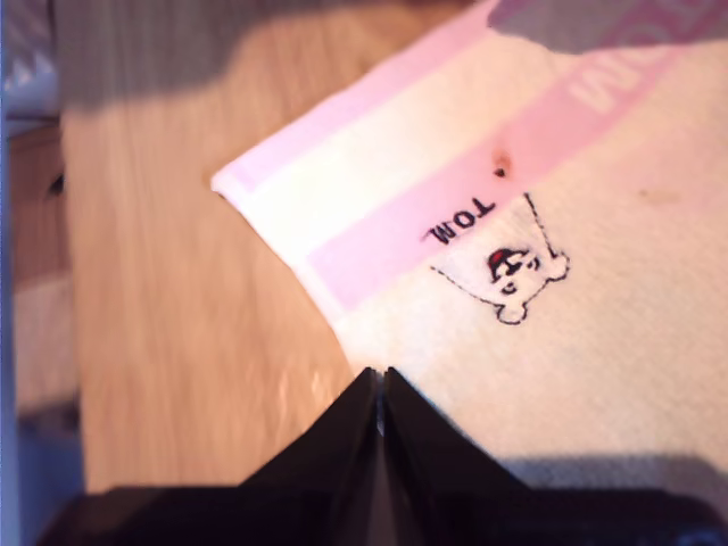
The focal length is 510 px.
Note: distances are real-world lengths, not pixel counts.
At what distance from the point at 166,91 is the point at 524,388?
14.2cm

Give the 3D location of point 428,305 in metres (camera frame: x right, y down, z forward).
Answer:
(0.015, 0.008, 0.134)

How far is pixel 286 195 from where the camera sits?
15.0 centimetres

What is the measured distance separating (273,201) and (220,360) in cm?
4.7

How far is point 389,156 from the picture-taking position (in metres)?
0.15

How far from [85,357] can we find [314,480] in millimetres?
95

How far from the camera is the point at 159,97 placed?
16.8 centimetres

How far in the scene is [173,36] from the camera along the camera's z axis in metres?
0.17

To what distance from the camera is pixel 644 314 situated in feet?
0.41

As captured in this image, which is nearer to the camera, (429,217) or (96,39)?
(429,217)

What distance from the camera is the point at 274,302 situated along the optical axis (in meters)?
0.14

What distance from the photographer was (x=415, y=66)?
0.16 metres

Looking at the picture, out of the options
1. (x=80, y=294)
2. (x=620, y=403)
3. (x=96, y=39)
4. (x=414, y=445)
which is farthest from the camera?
(x=96, y=39)

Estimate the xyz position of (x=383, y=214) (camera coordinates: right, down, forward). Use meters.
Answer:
(0.003, -0.017, 0.144)

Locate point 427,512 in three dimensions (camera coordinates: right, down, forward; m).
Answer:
(0.008, 0.036, 0.079)

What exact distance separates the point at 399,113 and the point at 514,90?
3.4 cm

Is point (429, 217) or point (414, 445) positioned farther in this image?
point (429, 217)

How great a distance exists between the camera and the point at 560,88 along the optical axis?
14.9 cm

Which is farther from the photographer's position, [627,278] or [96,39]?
[96,39]

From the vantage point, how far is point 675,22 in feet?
0.49

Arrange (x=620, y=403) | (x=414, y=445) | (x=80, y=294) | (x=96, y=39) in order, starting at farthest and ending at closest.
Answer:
1. (x=96, y=39)
2. (x=80, y=294)
3. (x=620, y=403)
4. (x=414, y=445)

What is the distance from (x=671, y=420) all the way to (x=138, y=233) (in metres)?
0.15

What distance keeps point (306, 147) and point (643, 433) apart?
0.381 ft
